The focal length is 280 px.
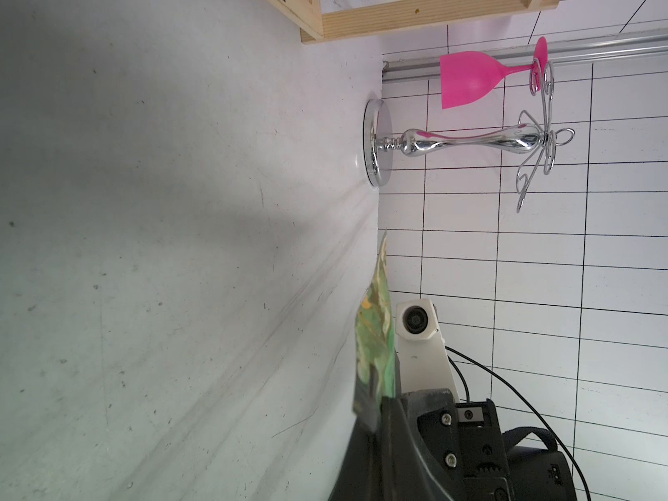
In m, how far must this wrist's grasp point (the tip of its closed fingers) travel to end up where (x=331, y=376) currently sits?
0.33

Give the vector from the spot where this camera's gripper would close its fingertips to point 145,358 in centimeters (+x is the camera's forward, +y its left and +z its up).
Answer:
(6.8, 11.0, -0.2)

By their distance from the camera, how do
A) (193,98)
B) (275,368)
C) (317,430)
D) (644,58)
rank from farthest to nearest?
(644,58), (317,430), (275,368), (193,98)

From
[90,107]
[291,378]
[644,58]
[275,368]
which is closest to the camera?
[90,107]

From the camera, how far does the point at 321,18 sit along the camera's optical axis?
276 millimetres

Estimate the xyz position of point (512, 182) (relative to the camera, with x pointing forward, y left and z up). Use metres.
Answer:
(0.555, -0.384, 0.136)

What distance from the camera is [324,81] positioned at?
0.34m

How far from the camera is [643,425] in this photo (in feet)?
1.51

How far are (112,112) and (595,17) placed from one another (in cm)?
71.3

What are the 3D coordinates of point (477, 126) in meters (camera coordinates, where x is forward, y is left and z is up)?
(0.585, -0.319, 0.258)

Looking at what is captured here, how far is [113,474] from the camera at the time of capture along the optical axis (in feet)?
0.49

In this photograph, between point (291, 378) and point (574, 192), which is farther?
point (574, 192)

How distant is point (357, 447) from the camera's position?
0.219 ft

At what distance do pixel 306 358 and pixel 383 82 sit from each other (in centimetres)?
61.2

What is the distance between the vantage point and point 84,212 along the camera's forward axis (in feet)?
0.44

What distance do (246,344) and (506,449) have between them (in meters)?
0.20

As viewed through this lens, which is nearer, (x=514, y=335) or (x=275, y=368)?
(x=275, y=368)

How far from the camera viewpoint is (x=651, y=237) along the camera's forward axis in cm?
45.6

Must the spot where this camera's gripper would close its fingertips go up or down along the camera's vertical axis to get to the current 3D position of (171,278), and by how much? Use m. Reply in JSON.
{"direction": "up", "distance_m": 0.036}

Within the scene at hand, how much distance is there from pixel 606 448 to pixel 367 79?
818mm

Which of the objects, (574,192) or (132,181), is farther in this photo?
(574,192)

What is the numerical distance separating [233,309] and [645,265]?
713mm

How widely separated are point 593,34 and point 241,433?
80.5cm

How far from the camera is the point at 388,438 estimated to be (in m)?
0.07

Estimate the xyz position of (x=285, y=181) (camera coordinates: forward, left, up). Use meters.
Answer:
(0.275, 0.043, 0.061)

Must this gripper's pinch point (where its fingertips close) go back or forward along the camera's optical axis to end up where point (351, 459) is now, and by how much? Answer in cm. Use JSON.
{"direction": "back", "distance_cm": 2.9}

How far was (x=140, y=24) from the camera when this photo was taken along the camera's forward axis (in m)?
0.15
